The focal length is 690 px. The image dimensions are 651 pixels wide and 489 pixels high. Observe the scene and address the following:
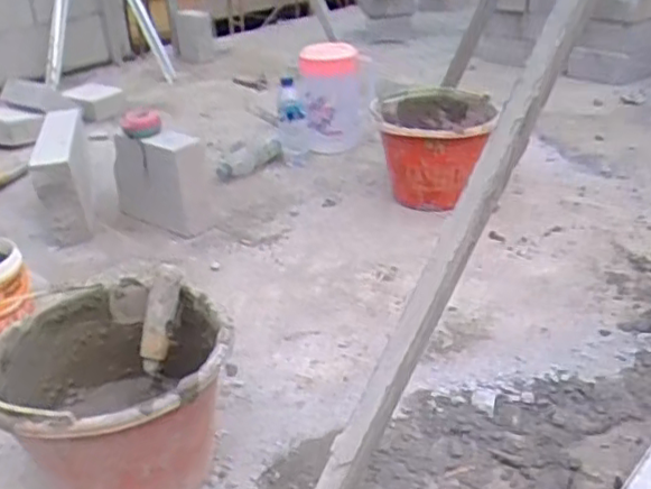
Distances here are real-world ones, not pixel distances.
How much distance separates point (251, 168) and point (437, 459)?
3.558ft

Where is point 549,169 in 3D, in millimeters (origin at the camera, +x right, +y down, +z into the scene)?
(598, -199, 1848)

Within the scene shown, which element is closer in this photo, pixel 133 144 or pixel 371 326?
pixel 371 326

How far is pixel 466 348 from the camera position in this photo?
1094 millimetres

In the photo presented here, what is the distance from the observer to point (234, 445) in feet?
3.021

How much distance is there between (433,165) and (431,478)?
775 mm

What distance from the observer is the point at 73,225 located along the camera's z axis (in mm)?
1539

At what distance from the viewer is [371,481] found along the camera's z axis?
33.24 inches

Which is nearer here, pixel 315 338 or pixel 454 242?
pixel 454 242

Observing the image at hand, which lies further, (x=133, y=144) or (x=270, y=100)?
(x=270, y=100)

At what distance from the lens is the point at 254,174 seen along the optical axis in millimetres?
1788

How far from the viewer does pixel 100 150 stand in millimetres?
2056

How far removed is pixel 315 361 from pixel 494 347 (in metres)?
0.285

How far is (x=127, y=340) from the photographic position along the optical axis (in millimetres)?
935

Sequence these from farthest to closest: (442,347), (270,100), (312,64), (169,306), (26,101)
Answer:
(270,100), (26,101), (312,64), (442,347), (169,306)

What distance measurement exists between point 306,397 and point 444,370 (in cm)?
21.1

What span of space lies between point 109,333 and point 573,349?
68.2 centimetres

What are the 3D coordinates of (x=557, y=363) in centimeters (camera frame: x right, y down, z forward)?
(34.4, 17.7, 102.9)

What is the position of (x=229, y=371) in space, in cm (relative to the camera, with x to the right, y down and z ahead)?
(-14.8, 19.5, 106.3)

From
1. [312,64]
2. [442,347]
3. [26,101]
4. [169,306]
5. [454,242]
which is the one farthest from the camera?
[26,101]

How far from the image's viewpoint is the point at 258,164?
5.995ft

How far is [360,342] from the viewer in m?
1.125

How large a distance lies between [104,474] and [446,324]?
0.601 m
